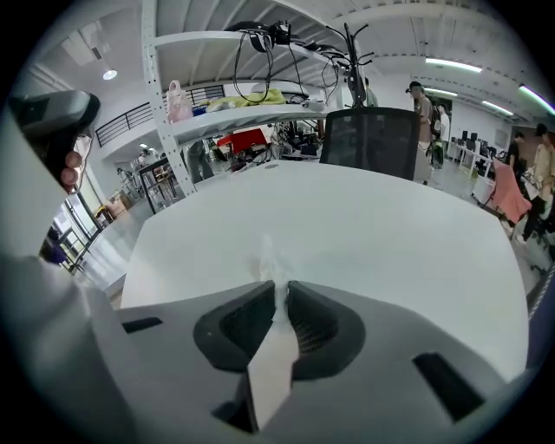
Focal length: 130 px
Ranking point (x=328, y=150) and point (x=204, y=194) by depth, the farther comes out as point (x=328, y=150).
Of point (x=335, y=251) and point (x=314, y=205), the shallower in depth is point (x=335, y=251).
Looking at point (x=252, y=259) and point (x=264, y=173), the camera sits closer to point (x=252, y=259).
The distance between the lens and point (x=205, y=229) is 24.2 cm.
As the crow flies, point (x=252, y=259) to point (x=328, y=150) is 72.3 cm.
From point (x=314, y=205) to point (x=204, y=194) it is 36.5 cm.
